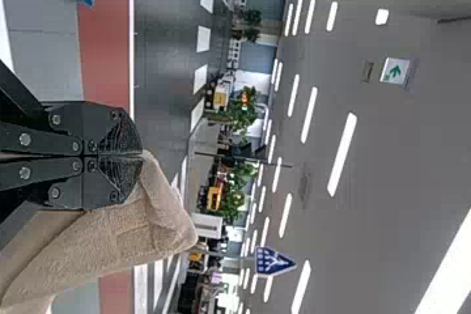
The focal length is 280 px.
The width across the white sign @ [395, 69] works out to 25 centimetres.
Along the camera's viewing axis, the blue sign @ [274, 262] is 332 centimetres out.
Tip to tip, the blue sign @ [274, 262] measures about 47 centimetres.
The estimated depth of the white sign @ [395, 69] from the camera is 269 centimetres.
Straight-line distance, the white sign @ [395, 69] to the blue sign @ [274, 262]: 242 centimetres.
